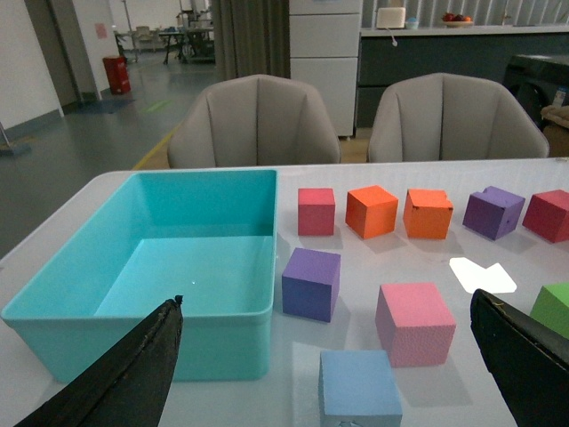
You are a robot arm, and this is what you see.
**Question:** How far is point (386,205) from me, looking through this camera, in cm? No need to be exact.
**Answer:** 56 centimetres

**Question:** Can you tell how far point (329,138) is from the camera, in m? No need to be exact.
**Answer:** 0.95 metres

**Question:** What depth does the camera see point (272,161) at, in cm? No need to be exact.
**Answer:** 106 centimetres

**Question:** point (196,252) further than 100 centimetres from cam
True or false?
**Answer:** false

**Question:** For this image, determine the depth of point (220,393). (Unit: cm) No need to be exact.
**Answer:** 35 centimetres

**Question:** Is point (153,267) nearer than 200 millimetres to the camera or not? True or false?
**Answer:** false

